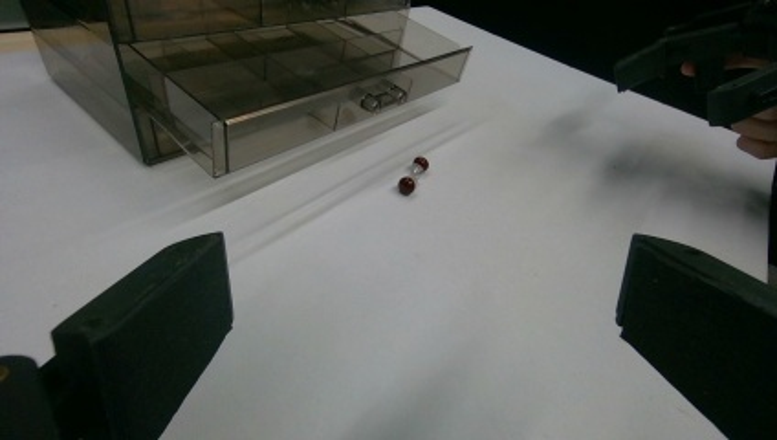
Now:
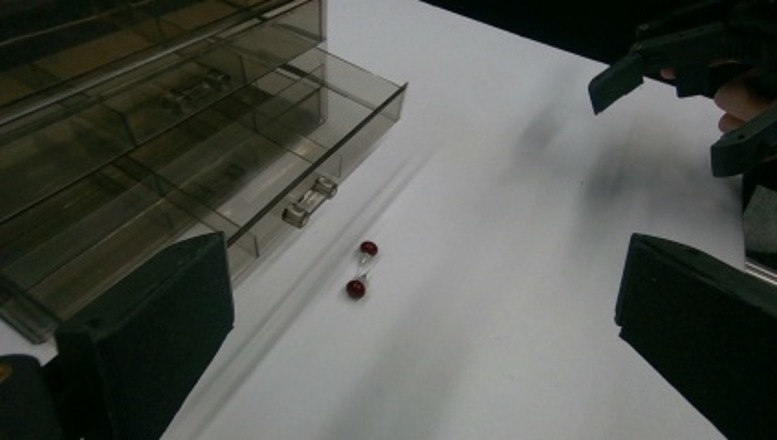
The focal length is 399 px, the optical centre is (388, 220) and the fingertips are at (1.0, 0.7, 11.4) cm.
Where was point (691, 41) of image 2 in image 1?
[710, 36]
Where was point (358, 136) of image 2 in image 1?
[427, 68]
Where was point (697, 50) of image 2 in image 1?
[714, 45]
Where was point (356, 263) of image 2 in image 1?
[409, 172]
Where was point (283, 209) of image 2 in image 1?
[360, 99]
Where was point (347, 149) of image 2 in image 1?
[417, 76]
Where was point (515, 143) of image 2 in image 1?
[547, 128]
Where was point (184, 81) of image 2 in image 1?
out of view
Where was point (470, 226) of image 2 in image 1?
[507, 172]
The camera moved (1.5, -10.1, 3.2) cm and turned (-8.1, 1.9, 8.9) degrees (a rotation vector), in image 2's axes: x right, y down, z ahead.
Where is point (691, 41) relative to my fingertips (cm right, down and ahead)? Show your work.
In image 1: (710, 36)
Lens distortion: small
With the camera's turn undone = (710, 36) rotated by (8.1, -1.9, -8.9) degrees = (678, -83)
Disparity in y = -83 − 41 = -124 px
Pixels from centre = -83 − 220 = -303 px
Depth = (focal length × move down − pixels from centre × move ahead) / disparity = (399 × (-10.1) − (-303) × 3.2) / (-124) = (-4029.9 − (-969.6)) / (-124) = -3060.3 / (-124) = 24.7 cm
Right of the camera ≈ 19.0 cm
Down from the camera ≈ -11.2 cm
Offset = (right, down, depth) − fingertips = (19.0, -11.2, 24.7) − (1.0, 0.7, 11.4) = (18.0, -11.9, 13.3) cm
Would closing now pinch that exact spot? no
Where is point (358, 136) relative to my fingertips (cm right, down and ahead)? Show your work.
In image 1: (427, 68)
Lens distortion: small
With the camera's turn undone = (427, 68) rotated by (8.1, -1.9, -8.9) degrees = (386, -4)
Disparity in y = -4 − 136 = -140 px
Pixels from centre = -4 − 220 = -224 px
Depth = (focal length × move down − pixels from centre × move ahead) / disparity = (399 × (-10.1) − (-224) × 3.2) / (-140) = (-4029.9 − (-716.8)) / (-140) = -3313.1 / (-140) = 23.7 cm
Right of the camera = (x − centre x) × depth / focal length = (358 − 388) × 23.7 / 399 = -1.8 cm
Down from the camera = (y − centre y) × depth / focal length = (136 − 220) × 23.7 / 399 = -5.0 cm
Offset = (right, down, depth) − fingertips = (-1.8, -5.0, 23.7) − (1.0, 0.7, 11.4) = (-2.8, -5.7, 12.3) cm
Would closing now pinch that exact spot? no
